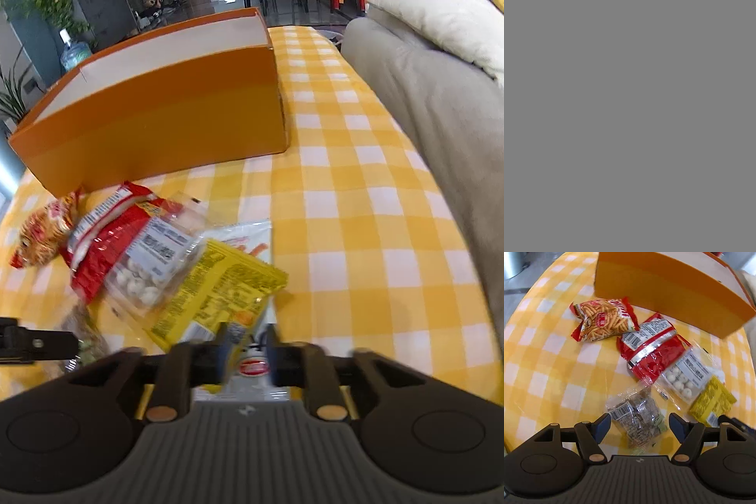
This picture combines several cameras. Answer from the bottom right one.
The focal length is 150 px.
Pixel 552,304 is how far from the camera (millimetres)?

203 millimetres

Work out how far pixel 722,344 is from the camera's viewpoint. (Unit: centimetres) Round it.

27 centimetres

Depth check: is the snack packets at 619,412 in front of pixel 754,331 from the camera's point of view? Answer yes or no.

yes

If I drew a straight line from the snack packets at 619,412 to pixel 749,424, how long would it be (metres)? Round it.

0.29 metres

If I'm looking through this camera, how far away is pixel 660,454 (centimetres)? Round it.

18 centimetres

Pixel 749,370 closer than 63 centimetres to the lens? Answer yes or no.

yes

